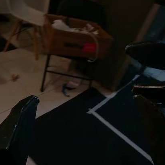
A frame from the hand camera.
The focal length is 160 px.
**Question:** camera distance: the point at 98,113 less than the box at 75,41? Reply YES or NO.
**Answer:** NO

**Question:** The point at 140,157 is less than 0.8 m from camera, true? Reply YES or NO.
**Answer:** NO

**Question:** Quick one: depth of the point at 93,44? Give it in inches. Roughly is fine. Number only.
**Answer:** 43

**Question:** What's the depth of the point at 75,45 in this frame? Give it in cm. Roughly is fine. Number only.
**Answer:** 106

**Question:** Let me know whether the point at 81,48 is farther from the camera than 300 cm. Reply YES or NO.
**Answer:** NO

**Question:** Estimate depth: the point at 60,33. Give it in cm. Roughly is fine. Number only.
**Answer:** 98

